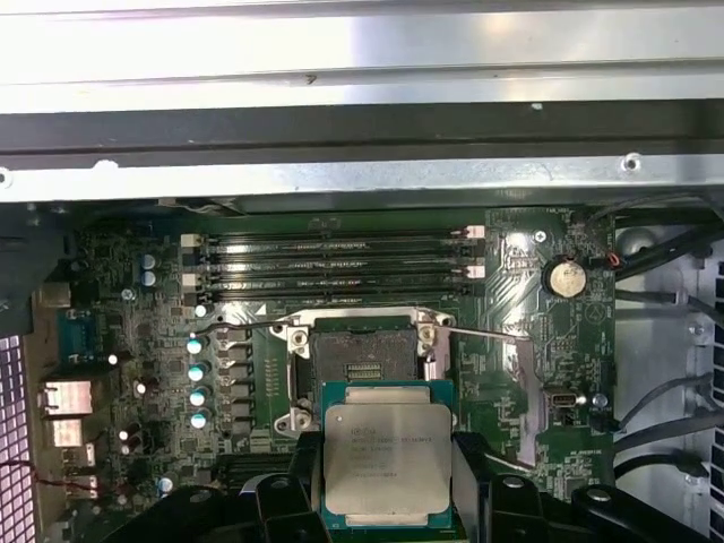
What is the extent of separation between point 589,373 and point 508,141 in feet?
0.67

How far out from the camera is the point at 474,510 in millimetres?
117

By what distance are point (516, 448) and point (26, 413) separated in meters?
0.26

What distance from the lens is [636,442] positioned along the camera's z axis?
224 millimetres

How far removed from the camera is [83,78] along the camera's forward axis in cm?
26.1

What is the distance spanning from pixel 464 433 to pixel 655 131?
0.10 m

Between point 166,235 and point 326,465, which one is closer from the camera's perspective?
point 326,465

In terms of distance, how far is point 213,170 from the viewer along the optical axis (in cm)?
9.8

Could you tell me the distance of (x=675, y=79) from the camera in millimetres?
270

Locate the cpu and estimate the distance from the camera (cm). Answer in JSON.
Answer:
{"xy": [387, 462], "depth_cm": 15.3}

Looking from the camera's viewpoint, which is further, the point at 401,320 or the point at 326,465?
the point at 401,320

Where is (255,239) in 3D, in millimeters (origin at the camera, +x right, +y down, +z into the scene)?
(-58, -21, 247)

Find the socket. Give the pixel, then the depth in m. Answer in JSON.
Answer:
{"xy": [364, 360], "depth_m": 0.250}

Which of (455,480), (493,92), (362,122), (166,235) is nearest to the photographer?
(362,122)

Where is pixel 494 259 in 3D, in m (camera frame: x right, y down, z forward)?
(0.075, -0.010, 0.251)

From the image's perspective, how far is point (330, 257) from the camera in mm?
248

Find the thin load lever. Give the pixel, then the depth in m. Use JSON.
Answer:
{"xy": [489, 335], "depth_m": 0.251}

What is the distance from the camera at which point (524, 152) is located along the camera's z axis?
0.10m

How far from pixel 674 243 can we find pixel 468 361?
0.460 feet

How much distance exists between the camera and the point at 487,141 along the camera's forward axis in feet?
0.32
